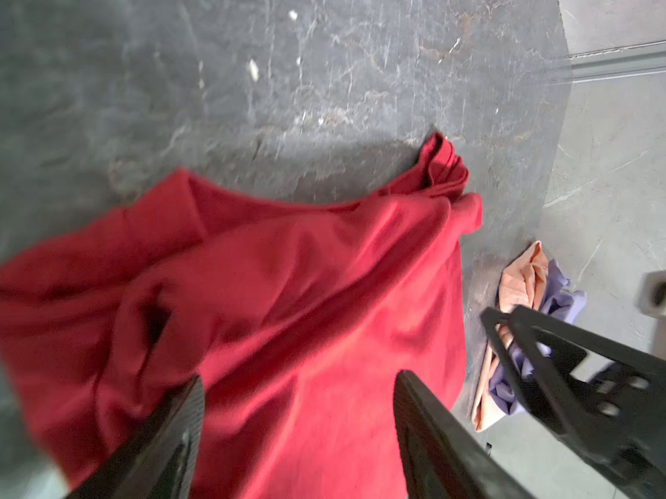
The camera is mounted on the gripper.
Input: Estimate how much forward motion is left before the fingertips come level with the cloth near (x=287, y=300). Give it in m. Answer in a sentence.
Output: Along the gripper's pointing direction, the cloth near (x=287, y=300) lies ahead of the fingertips by 0.022 m.
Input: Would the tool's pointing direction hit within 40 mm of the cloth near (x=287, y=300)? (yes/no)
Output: yes
